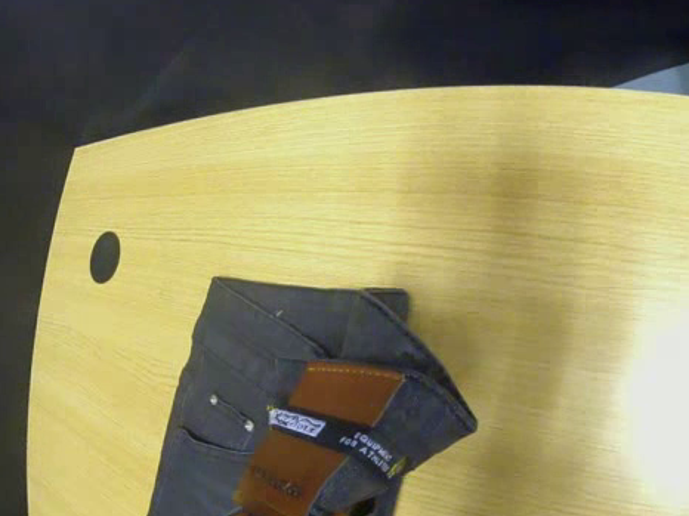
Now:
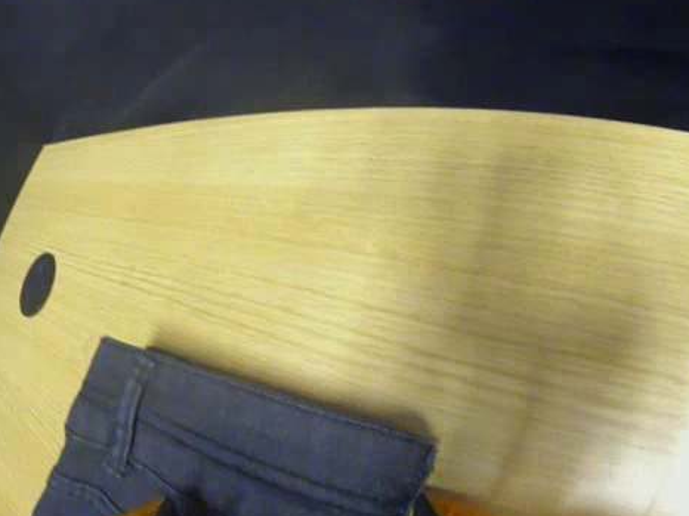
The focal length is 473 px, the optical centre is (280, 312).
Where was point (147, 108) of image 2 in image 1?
[155, 103]
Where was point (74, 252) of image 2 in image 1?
[131, 226]
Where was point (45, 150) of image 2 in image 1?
[77, 152]
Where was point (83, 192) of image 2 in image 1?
[123, 181]
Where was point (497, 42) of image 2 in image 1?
[447, 2]
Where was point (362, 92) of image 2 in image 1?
[336, 62]
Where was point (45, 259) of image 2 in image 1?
[106, 236]
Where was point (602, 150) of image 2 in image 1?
[504, 105]
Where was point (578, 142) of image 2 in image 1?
[488, 102]
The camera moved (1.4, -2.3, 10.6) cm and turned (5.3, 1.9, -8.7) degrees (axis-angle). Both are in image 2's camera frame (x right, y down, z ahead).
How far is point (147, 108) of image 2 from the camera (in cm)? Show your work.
Same point in image 1: (155, 103)
Lens distortion: too large to triangulate
Estimated depth ~ 50.1 cm
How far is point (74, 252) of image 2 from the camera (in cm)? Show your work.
Same point in image 1: (131, 226)
Lens distortion: too large to triangulate
Estimated depth ~ 33.6 cm
